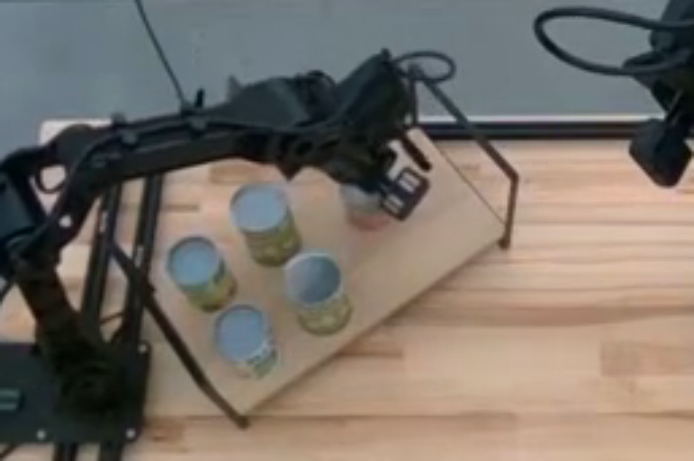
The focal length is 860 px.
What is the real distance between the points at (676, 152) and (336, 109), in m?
0.336
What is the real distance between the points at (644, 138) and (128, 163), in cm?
41.8
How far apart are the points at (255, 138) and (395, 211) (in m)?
0.215
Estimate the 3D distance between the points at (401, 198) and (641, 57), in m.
0.327
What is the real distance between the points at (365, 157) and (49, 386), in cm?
43.1
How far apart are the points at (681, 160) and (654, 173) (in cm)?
2.6
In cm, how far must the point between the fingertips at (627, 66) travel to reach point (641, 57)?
2.1
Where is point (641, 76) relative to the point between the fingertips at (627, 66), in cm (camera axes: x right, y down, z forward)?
0.5, 1.7, -3.4
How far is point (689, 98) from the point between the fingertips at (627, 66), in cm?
9.0
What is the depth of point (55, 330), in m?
0.844
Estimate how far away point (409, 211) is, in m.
0.953
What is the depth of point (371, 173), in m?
0.964
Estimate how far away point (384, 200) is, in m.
0.952
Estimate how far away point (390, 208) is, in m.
0.951
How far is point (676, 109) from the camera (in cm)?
67.0
